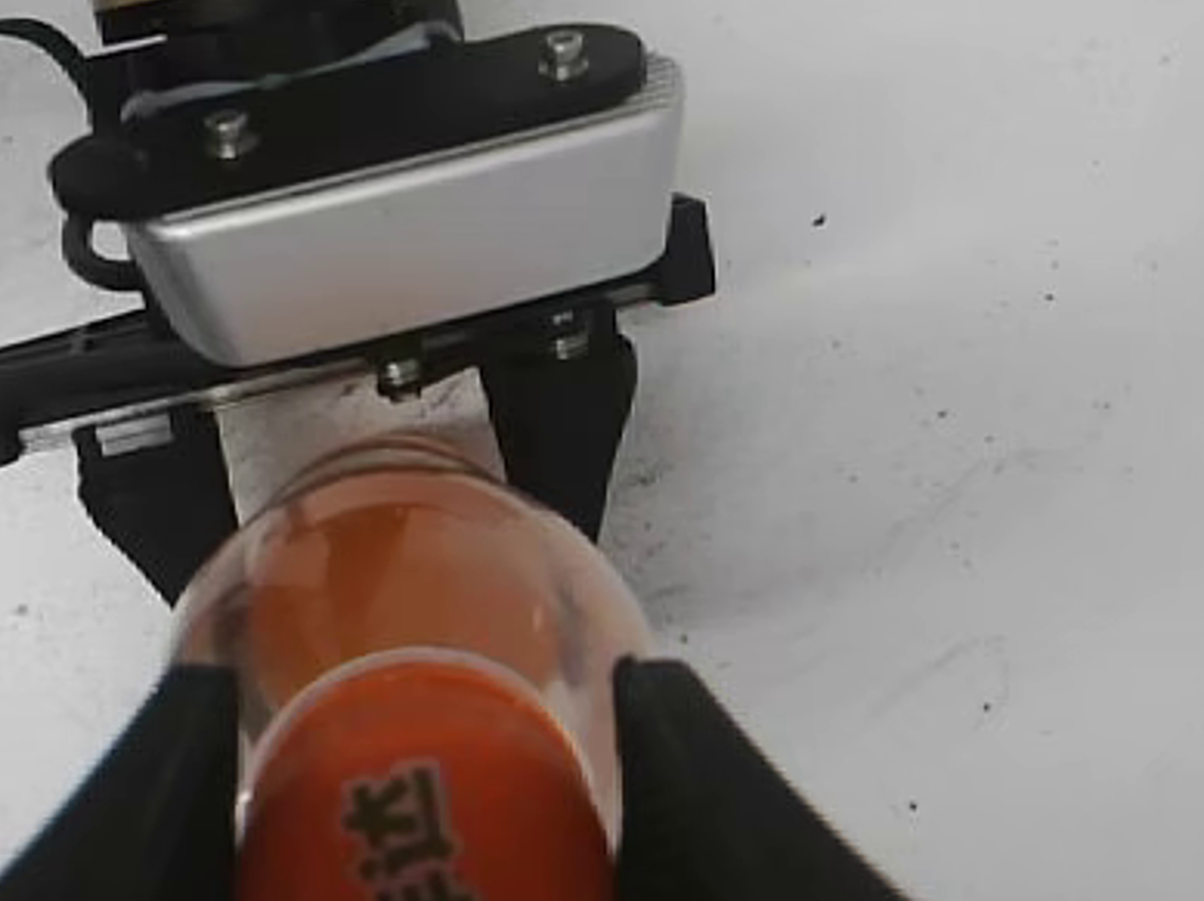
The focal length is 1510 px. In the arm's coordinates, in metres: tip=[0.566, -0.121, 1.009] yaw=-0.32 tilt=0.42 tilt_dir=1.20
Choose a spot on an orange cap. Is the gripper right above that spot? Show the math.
Orange cap: at (422, 874)
Spot straight below the gripper: (432, 795)
Offset right in the image ≈ -0.002 m
Offset up in the image ≈ -0.002 m
Image right, in the arm's axes = (cos(yaw), sin(yaw)) = (cos(-0.32), sin(-0.32)) = (0.949, -0.315)
Image up, in the arm's axes = (-sin(yaw), cos(yaw)) = (0.315, 0.949)
Move = offset right × image right + offset up × image up = -0.002 × (0.949, -0.315) + (-0.002) × (0.315, 0.949) = (-0.003, -0.001) m
Target = tip + move = (0.566, -0.121) + (-0.003, -0.001) = (0.563, -0.122) m
Length of the move = √((-0.003)² + (-0.001)²) = 0.003 m
Lined up (within 0.02 m)? 0.003 < 0.02, so yes
